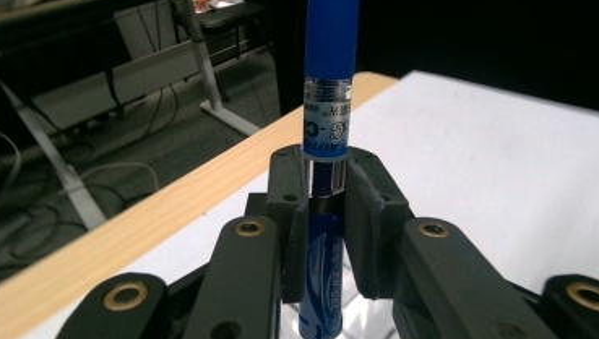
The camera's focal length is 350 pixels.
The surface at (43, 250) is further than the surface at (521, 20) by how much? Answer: approximately 0.58 m
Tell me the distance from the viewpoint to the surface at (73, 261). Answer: approximately 0.34 m
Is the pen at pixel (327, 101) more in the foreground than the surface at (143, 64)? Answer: yes
